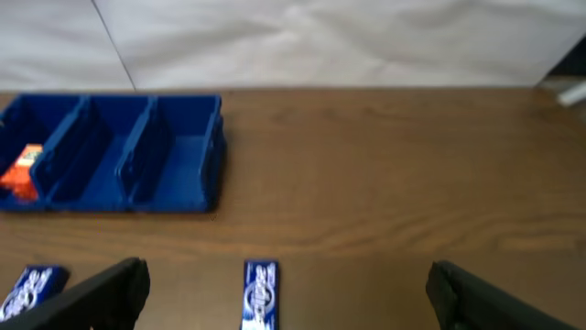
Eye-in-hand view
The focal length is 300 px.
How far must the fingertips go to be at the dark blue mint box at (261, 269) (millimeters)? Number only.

244

